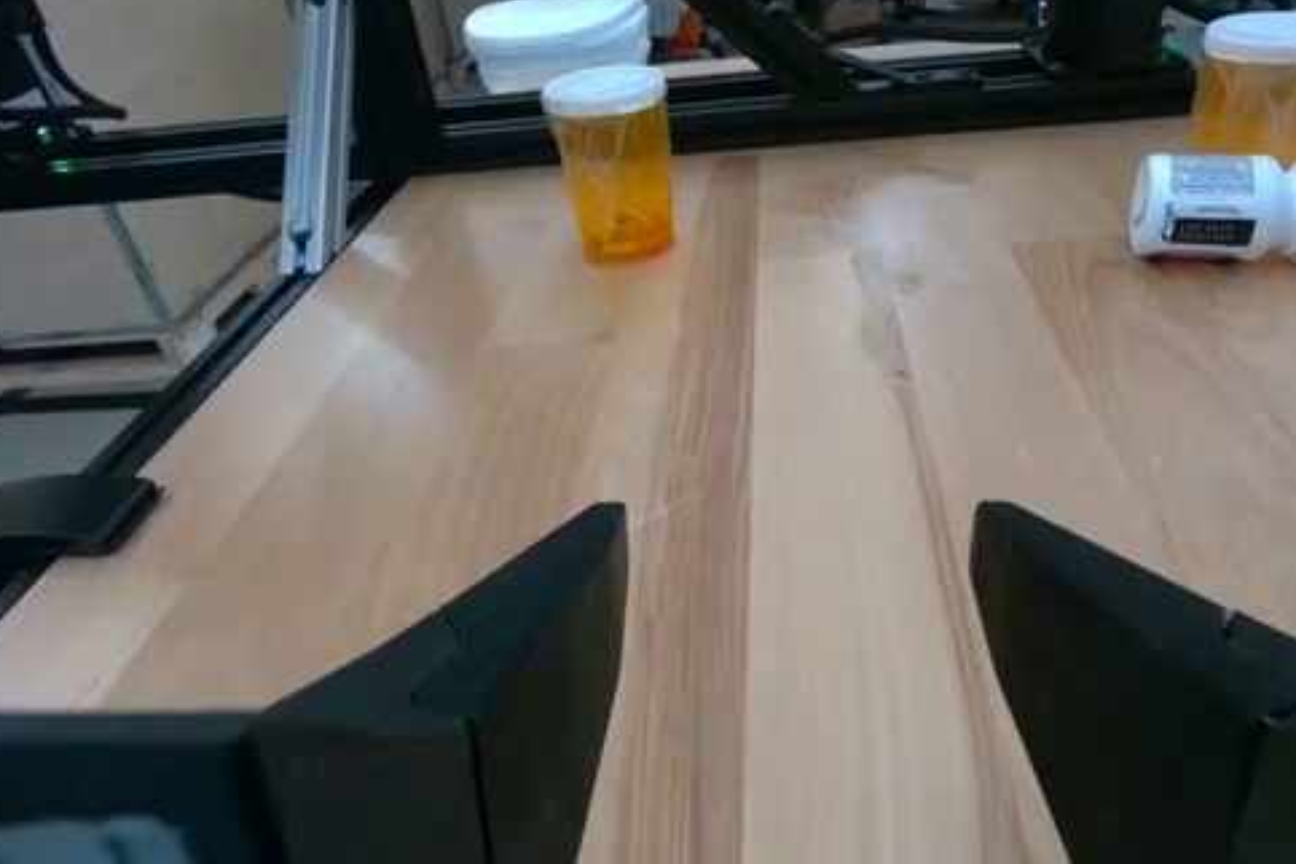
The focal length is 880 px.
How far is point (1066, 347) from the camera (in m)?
0.264
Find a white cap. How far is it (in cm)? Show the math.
Position in the image: (613, 89)
Edges: (543, 91), (664, 91)
Size in pixels = 664 - 543 = 121 px
Physical size ≈ 4.5 cm
Depth = focal length * physical size / size in pixels = 880 * 4.5 / 121 = 32.7 cm
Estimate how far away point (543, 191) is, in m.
0.422
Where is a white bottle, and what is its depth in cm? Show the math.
Position in the image: (1227, 207)
Edges: (1257, 257), (1259, 155)
Size in pixels = sqrt((1259 - 1257)^2 + (257 - 155)^2) = 102 px
Physical size ≈ 3.2 cm
Depth = focal length * physical size / size in pixels = 880 * 3.2 / 102 = 27.6 cm
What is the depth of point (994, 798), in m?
0.150
